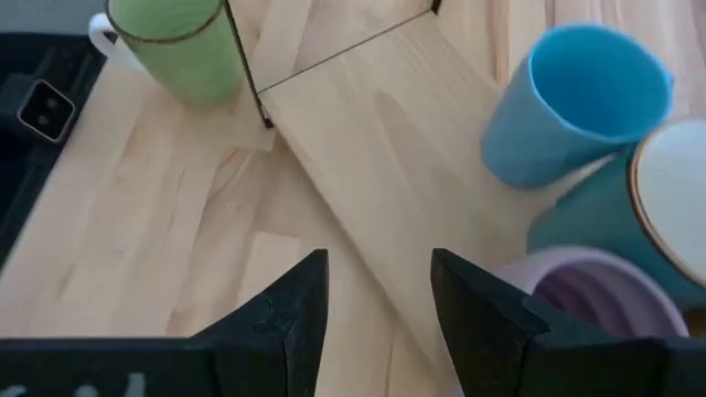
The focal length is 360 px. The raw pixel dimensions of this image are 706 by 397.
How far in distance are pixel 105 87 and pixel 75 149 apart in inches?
2.84

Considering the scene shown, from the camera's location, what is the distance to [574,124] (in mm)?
295

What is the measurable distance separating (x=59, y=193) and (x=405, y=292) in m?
0.319

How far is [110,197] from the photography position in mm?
322

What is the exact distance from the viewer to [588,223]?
208mm

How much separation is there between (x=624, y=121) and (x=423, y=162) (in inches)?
5.65

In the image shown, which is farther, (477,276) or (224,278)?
(224,278)

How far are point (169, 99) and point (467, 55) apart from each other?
0.299 m

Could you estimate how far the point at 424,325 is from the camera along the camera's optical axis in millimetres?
258

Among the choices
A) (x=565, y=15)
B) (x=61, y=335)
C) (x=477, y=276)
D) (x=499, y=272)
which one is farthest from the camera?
(x=565, y=15)

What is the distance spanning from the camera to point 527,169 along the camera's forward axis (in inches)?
10.48

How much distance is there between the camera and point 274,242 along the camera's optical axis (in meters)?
0.316

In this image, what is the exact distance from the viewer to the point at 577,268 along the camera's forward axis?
0.603ft

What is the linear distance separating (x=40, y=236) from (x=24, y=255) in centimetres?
1.8

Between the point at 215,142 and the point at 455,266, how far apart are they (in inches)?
12.15

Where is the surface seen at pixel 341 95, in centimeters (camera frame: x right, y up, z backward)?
(-0.8, 9.4, -32.0)

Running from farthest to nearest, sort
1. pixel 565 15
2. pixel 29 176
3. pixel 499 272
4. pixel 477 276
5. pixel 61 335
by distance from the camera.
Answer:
pixel 565 15, pixel 29 176, pixel 61 335, pixel 499 272, pixel 477 276

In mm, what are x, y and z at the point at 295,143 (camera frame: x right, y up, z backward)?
(-47, 48, -302)

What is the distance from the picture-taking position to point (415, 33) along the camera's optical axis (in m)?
0.347

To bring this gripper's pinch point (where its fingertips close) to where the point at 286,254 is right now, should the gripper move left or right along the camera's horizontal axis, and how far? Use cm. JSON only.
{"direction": "left", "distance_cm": 6.7}

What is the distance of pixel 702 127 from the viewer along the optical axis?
0.604 ft

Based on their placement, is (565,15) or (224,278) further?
(565,15)

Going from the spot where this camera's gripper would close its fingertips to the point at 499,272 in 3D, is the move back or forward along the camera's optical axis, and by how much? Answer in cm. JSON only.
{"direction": "forward", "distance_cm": 9.1}

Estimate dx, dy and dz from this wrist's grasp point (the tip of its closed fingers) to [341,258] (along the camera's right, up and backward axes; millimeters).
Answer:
(-18, -32, -205)

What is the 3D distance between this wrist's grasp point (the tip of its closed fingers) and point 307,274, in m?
0.031

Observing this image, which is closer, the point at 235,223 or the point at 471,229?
the point at 471,229

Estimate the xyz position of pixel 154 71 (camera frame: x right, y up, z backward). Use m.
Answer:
(-0.164, 0.109, -0.298)
